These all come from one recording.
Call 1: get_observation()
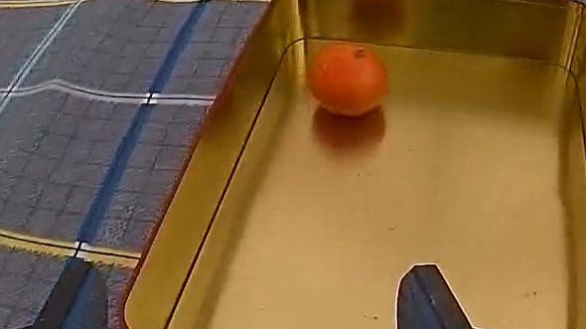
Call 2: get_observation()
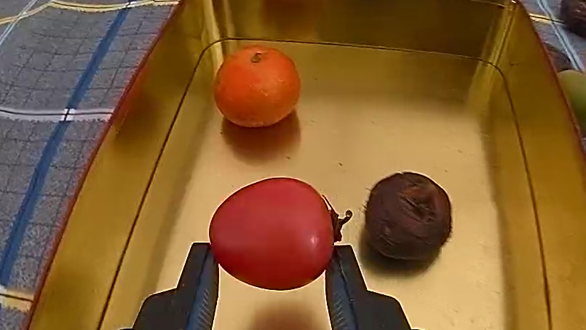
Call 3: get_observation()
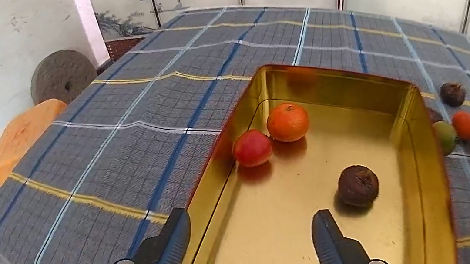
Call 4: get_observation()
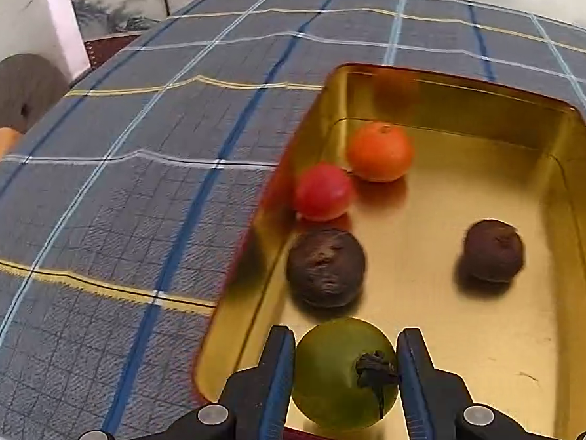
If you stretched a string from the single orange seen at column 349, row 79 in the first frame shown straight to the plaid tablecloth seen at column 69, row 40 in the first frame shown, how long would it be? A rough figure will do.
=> around 21 cm
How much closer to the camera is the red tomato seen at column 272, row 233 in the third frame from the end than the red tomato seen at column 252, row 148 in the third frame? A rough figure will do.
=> 13 cm
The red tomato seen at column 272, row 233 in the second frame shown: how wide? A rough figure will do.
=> around 3 cm
